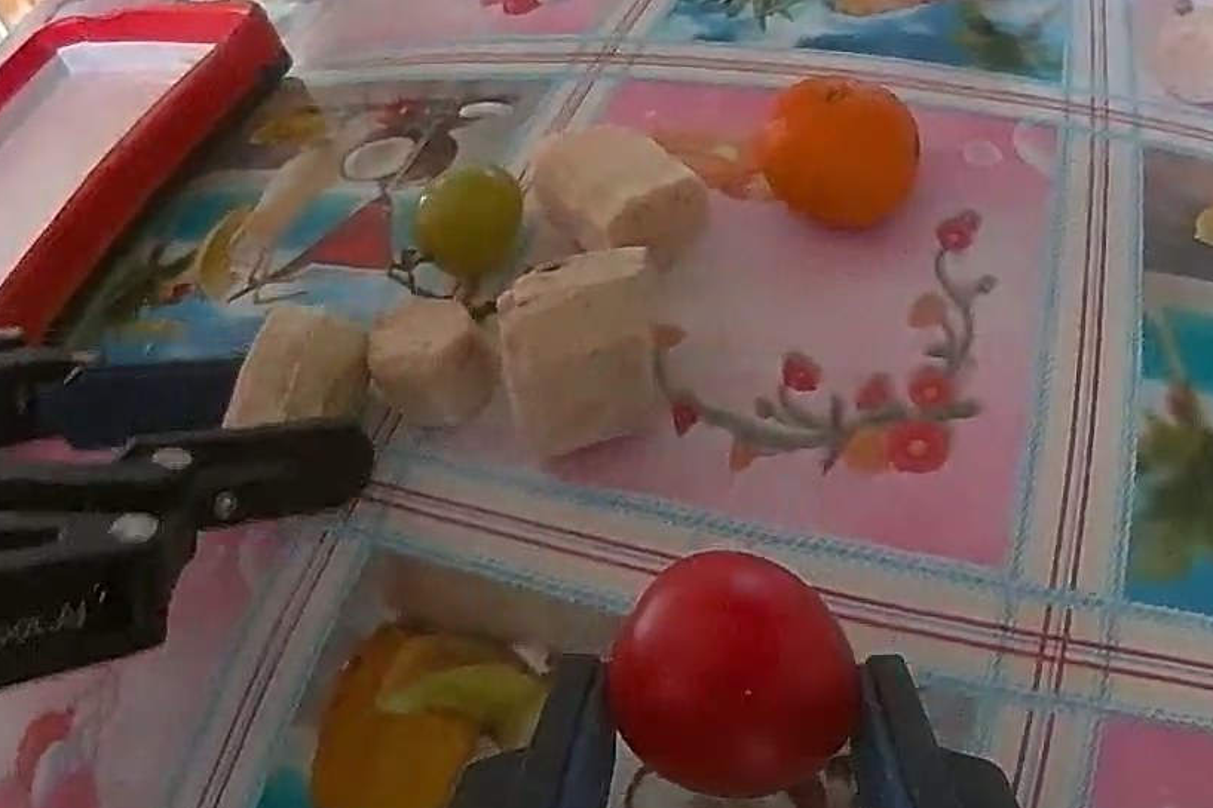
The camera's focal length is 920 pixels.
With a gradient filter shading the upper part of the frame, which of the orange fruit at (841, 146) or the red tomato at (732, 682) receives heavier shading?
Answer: the orange fruit
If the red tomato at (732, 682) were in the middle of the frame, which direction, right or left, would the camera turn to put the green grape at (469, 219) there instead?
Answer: left
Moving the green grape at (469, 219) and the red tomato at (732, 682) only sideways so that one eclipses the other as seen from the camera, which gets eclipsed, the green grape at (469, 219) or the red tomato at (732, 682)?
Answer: the green grape
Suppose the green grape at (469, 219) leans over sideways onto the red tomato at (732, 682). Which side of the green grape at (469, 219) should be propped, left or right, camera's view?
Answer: right
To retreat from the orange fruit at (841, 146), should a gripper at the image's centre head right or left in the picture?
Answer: left
